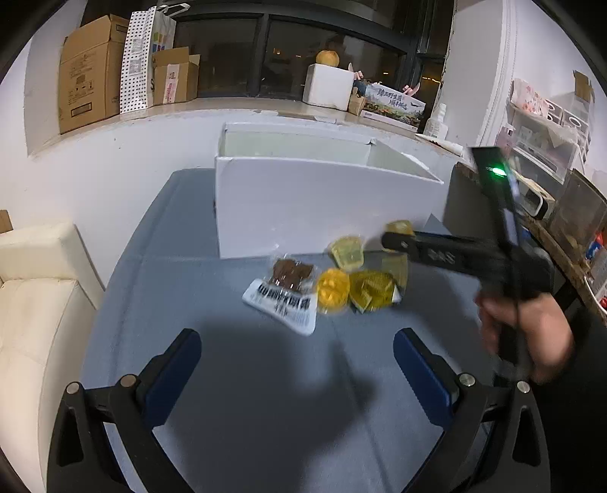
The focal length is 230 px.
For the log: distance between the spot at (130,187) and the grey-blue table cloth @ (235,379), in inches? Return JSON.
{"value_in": 21.8}
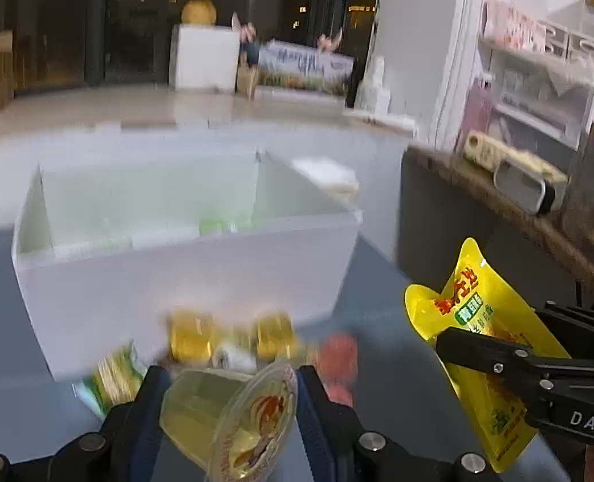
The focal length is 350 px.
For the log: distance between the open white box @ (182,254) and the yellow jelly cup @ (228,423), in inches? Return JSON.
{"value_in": 6.7}
